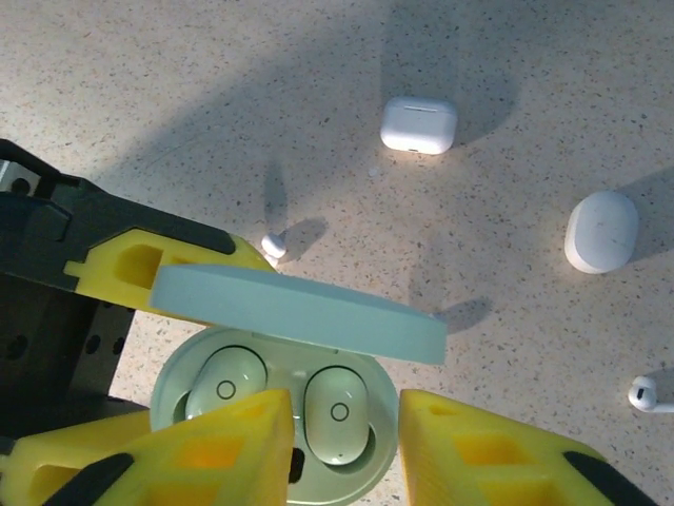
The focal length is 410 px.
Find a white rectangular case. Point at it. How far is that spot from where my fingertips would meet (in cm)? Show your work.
Where the fingertips would meet: at (344, 410), depth ≈ 9.3 cm
White rectangular case: at (418, 124), depth ≈ 32.5 cm
Forward = object depth - fingertip depth = 32.5 - 9.3 = 23.2 cm
Right of the fingertips ≈ 6.2 cm
Down from the fingertips ≈ -13.9 cm
Distance = √(forward² + right² + down²) = √(23.2² + 6.2² + (-13.9)²) = 27.7 cm
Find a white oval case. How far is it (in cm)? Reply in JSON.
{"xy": [600, 232], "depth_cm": 28.6}
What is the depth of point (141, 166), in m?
0.373
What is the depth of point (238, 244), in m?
0.109
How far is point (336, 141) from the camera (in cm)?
35.4
